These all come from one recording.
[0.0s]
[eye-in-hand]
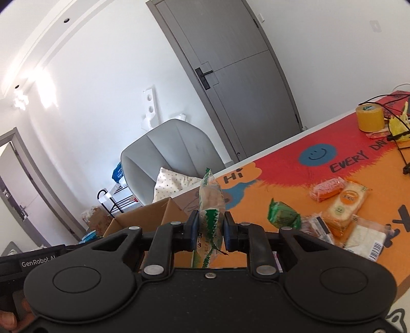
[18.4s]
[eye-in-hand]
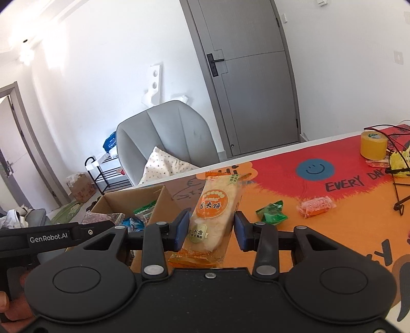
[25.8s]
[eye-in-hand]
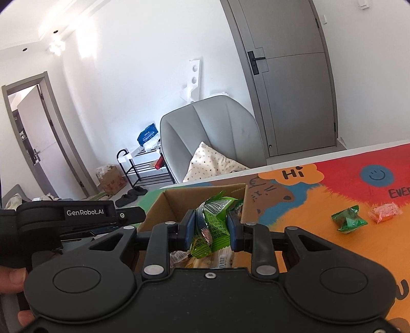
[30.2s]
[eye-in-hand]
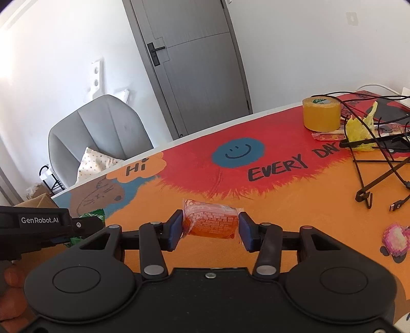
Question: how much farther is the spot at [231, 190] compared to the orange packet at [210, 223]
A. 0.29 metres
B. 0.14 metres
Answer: B

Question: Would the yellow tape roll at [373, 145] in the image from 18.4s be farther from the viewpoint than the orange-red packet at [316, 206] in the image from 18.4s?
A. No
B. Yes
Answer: B

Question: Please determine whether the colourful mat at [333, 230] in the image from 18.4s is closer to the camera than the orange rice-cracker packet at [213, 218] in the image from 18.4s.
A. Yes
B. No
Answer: B

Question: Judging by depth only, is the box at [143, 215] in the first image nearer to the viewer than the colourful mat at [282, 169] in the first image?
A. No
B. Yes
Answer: B

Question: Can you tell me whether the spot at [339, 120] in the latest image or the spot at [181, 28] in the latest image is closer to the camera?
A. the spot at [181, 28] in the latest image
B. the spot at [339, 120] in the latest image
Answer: B

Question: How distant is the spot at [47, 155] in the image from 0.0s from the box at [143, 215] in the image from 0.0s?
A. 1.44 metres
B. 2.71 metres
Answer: B

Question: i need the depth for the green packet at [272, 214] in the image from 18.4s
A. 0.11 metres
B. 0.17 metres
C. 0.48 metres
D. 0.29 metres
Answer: D

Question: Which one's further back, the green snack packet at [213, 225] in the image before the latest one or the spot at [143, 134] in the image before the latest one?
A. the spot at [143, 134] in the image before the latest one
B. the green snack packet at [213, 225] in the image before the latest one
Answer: A

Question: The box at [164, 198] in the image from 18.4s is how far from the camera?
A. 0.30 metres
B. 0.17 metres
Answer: A

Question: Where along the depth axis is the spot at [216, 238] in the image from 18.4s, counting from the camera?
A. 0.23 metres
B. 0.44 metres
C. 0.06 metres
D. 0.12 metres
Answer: D

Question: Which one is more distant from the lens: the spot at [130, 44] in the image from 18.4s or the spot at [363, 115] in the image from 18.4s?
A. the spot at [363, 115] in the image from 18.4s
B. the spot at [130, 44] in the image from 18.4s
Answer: B

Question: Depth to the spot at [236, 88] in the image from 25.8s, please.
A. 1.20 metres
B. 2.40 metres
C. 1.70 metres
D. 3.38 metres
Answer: C

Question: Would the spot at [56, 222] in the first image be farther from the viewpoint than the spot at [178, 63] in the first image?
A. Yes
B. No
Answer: A

